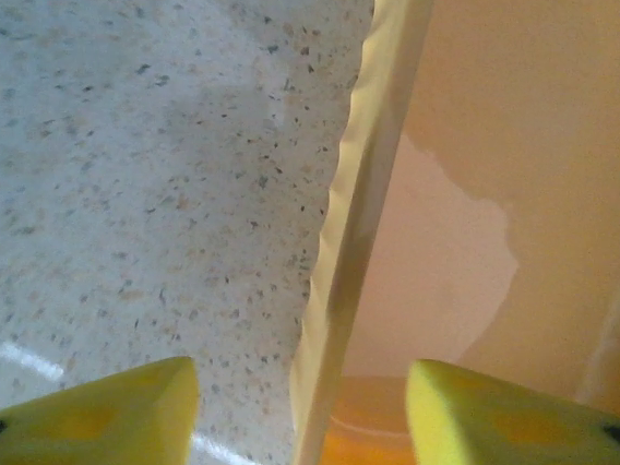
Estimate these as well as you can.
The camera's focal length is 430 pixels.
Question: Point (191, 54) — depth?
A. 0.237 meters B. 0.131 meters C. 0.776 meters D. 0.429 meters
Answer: B

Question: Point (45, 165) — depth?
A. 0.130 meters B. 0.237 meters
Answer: A

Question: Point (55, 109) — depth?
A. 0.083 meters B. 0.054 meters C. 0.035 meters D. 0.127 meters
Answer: D

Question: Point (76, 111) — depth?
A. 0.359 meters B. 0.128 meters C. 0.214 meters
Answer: B

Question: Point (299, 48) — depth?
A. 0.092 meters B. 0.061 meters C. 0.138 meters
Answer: C

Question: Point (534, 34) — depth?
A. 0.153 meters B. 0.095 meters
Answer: A

